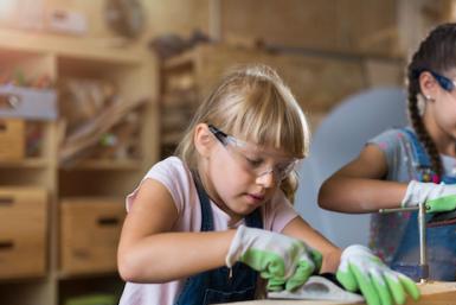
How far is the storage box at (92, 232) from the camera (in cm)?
317.0
